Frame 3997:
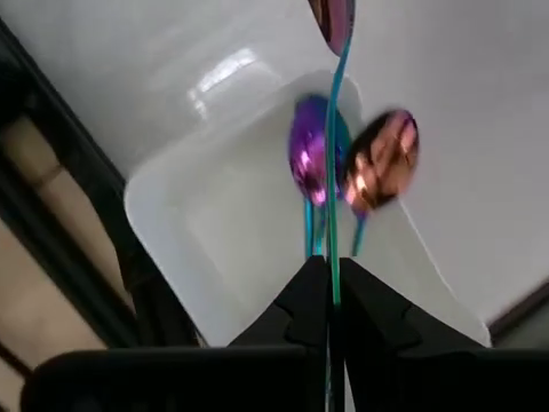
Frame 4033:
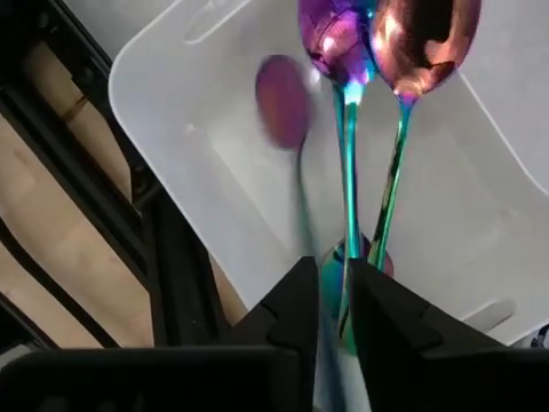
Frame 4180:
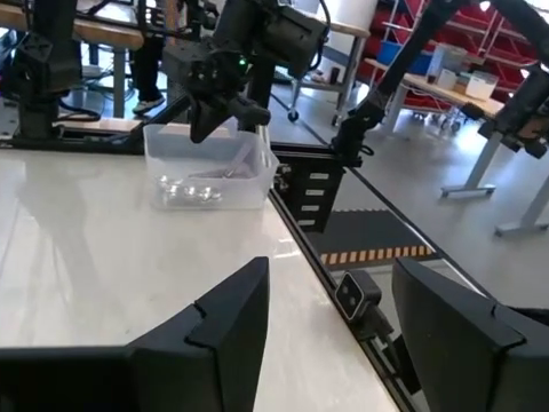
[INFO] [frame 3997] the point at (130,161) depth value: 266 mm.
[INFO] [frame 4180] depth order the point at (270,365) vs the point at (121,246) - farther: The point at (121,246).
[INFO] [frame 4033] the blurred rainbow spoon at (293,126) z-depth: 246 mm.
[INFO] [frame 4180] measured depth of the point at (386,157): 3353 mm.
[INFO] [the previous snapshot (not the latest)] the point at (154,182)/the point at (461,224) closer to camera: The point at (461,224).
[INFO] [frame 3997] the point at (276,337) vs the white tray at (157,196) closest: The point at (276,337).
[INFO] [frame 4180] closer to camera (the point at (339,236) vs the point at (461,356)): The point at (461,356).
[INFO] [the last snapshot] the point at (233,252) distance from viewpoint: 511 mm.
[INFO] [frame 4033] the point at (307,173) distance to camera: 248 mm.
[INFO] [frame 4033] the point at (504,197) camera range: 217 mm.
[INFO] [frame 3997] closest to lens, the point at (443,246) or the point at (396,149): The point at (396,149).
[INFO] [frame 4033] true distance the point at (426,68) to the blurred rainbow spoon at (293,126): 100 mm.
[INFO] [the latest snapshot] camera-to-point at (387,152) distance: 3464 mm.
